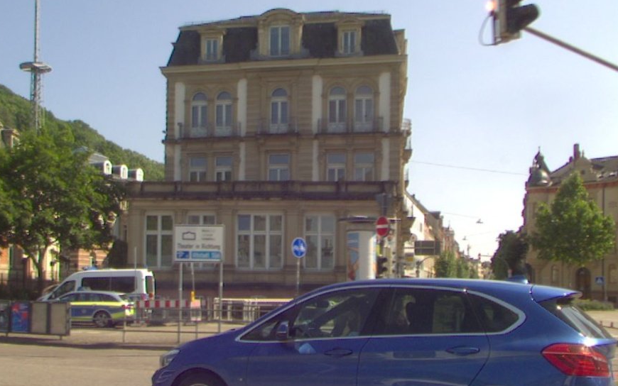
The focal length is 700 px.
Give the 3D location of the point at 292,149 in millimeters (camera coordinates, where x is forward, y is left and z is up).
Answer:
(44471, 1136, 2596)

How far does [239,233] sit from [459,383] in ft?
109

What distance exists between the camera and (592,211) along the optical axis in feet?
239

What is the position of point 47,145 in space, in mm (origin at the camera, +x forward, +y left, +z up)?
(39212, 14987, 2676)

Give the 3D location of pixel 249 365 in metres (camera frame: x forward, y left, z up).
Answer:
(6.13, 0.54, -1.48)

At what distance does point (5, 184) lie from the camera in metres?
37.5

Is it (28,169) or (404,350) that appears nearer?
(404,350)

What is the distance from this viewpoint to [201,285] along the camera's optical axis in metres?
37.4

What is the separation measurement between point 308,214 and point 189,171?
10866 mm

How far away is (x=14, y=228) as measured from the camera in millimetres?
36406

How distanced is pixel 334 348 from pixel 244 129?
40194mm

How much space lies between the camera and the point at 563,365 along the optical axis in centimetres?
518

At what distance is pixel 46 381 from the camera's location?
10630mm

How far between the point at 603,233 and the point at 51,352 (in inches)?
2612

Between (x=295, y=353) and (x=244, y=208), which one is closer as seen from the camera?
(x=295, y=353)

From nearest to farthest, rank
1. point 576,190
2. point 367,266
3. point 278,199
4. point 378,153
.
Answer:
1. point 367,266
2. point 278,199
3. point 378,153
4. point 576,190

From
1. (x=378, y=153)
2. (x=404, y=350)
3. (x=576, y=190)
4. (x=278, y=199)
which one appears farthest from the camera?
(x=576, y=190)

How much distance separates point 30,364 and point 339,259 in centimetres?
2558

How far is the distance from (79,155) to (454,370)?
1545 inches

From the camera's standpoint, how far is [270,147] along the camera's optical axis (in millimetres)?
44637

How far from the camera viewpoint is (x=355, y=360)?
5.72 meters

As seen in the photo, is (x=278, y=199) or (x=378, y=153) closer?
(x=278, y=199)

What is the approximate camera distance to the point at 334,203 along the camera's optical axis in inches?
1503
